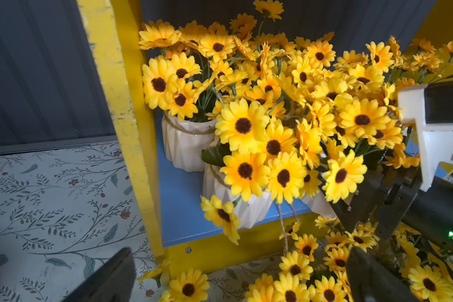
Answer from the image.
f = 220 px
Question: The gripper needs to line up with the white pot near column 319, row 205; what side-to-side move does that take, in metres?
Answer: It's 0.103 m to the right.

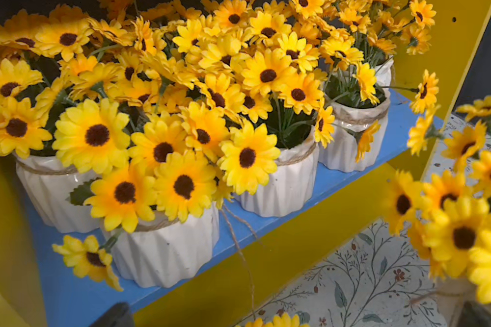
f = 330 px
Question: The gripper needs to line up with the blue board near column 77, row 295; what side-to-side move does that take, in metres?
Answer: It's 0.169 m to the left.

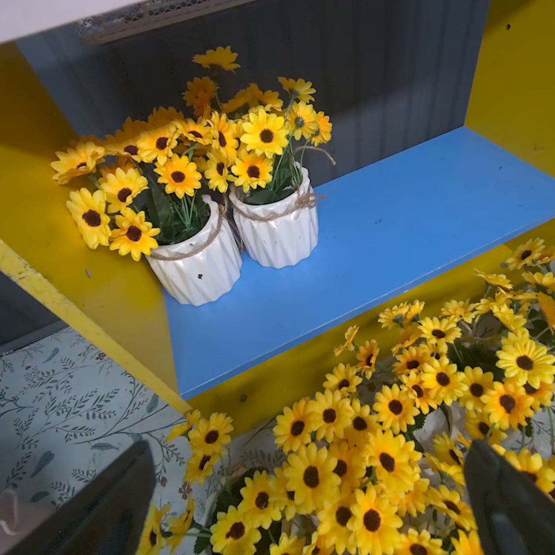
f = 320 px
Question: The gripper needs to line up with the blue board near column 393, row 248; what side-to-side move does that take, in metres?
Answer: It's 0.097 m to the right.

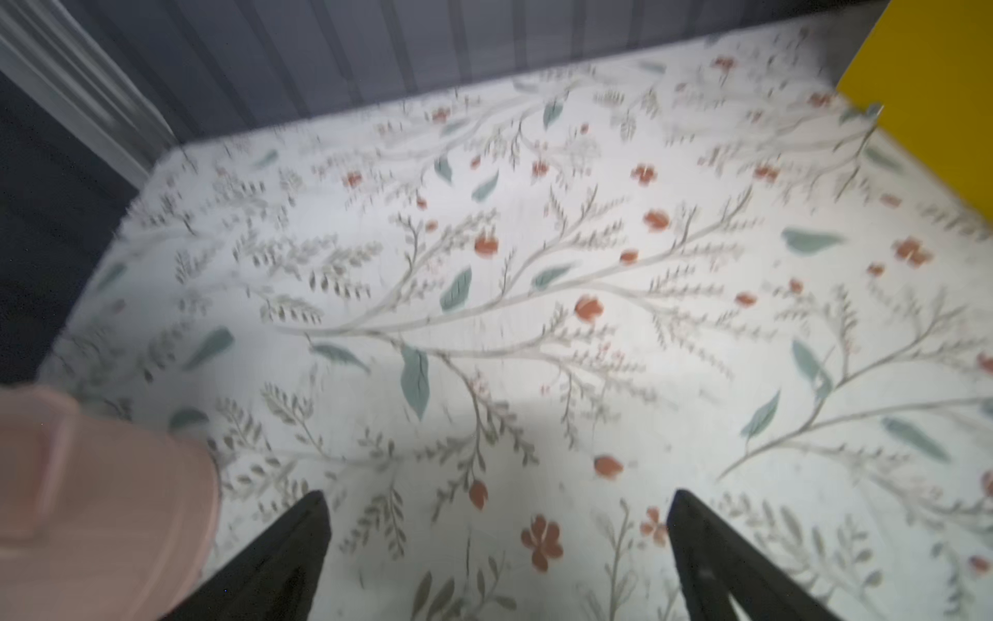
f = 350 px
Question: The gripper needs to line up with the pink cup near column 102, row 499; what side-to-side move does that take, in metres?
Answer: It's 0.130 m to the left.

